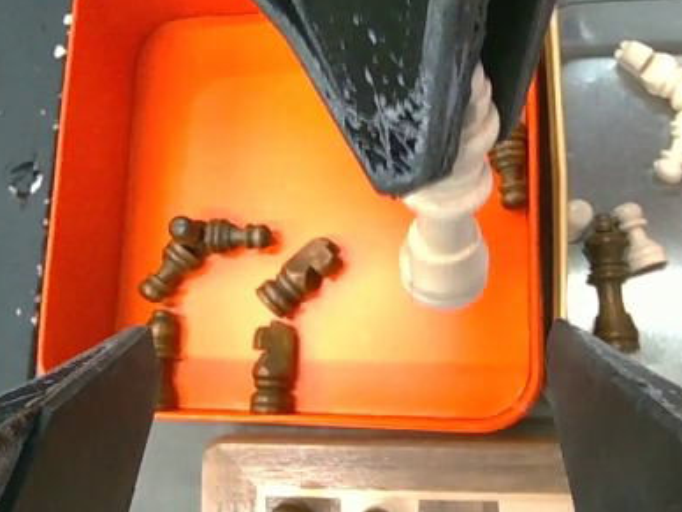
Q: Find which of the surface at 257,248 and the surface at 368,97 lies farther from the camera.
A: the surface at 257,248
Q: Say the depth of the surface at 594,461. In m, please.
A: 0.118 m
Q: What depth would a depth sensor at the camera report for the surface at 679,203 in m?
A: 0.276 m
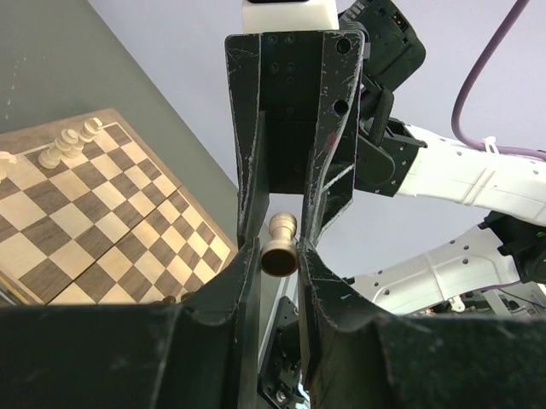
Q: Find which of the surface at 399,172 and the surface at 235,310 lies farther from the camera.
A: the surface at 399,172
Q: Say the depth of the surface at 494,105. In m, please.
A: 0.585 m
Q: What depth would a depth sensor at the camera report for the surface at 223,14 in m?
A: 0.639 m
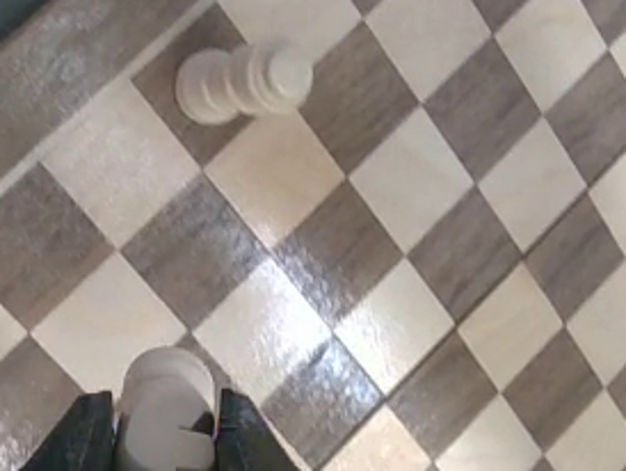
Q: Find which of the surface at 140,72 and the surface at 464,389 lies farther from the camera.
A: the surface at 464,389
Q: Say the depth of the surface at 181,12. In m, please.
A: 0.226 m
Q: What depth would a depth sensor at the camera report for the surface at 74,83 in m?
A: 0.215 m
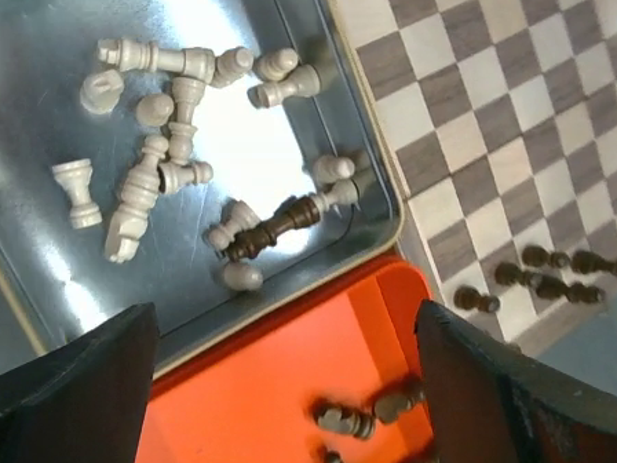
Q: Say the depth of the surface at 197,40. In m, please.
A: 0.279 m
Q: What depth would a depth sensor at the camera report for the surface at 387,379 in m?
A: 0.345 m
